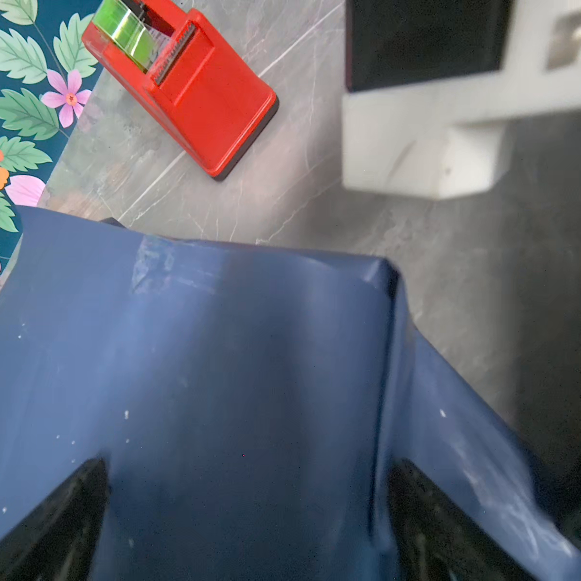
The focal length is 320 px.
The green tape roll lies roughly 25.5 centimetres from the fingertips.
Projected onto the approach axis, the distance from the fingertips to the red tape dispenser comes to 15.4 centimetres.
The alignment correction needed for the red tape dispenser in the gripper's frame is 0.9 centimetres left and 9.3 centimetres up.
